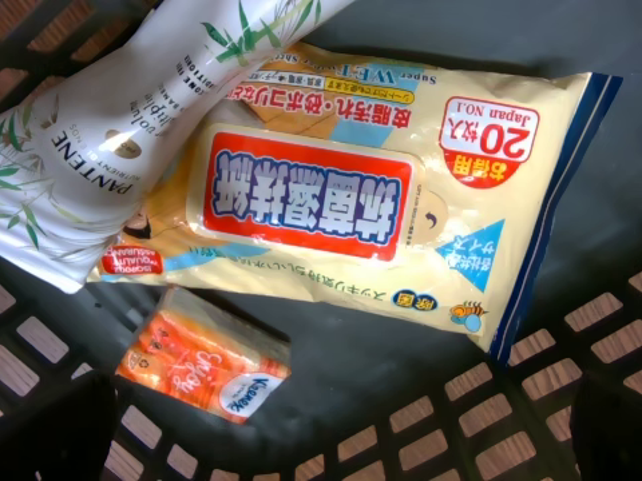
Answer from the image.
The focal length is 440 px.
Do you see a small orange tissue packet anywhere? Yes.
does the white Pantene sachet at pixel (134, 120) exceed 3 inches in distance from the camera Yes.
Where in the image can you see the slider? I can't find the slider in this picture.
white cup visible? No.
